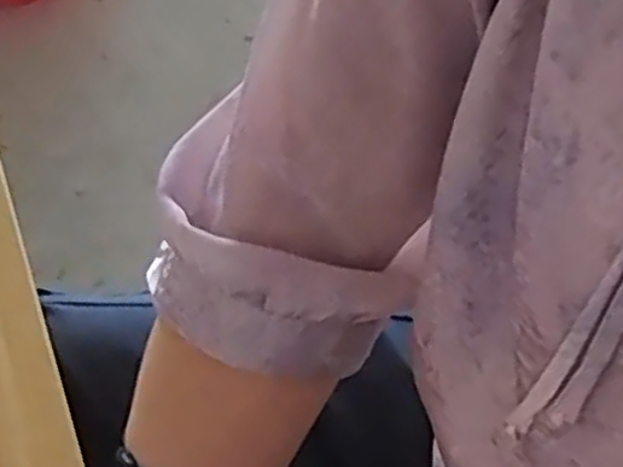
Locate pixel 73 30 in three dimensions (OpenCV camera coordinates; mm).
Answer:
(-411, -351, 1449)

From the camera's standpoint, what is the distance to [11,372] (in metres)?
0.495

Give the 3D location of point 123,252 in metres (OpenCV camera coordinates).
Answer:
(-0.265, 0.027, 1.183)

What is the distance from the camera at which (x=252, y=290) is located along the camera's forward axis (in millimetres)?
317

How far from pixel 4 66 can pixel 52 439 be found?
3.265 ft

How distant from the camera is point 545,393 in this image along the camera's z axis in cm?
23.6

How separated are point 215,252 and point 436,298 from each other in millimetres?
83

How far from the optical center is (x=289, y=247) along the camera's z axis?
0.318 m

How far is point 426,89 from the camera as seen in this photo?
0.914ft

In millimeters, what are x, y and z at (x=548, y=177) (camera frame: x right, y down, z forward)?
(58, -13, 221)

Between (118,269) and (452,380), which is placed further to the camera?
(118,269)

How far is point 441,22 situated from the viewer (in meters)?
0.265

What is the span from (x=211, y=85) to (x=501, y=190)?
1.301m

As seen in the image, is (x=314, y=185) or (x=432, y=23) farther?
(x=314, y=185)

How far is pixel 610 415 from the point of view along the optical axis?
22.9cm

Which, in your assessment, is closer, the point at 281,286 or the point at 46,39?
the point at 281,286

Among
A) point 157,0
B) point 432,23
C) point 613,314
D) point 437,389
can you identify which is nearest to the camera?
point 613,314

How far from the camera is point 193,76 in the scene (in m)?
1.501

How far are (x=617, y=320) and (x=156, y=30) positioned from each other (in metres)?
1.428

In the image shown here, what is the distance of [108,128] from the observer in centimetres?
138.0

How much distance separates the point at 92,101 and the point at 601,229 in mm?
1275

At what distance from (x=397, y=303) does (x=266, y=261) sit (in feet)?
0.188

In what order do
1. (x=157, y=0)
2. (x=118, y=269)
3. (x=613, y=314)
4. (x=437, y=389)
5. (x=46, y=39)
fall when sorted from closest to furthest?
(x=613, y=314), (x=437, y=389), (x=118, y=269), (x=46, y=39), (x=157, y=0)
